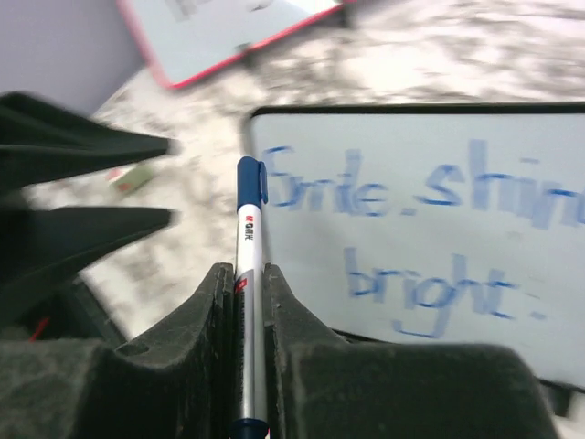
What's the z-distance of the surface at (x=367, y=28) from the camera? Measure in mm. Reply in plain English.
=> The camera is separated from the surface at (x=367, y=28) by 569mm.
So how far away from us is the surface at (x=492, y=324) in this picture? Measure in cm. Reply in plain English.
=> The surface at (x=492, y=324) appears at a camera distance of 30.2cm.
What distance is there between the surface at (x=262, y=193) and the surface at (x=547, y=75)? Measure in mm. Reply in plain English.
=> The surface at (x=262, y=193) and the surface at (x=547, y=75) are 425mm apart.
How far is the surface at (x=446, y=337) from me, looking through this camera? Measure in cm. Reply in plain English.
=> The z-distance from the camera to the surface at (x=446, y=337) is 32.4cm.
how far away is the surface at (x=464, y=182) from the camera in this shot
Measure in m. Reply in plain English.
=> The camera sees the surface at (x=464, y=182) at a depth of 0.259m.
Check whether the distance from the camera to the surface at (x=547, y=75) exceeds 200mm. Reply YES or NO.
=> YES
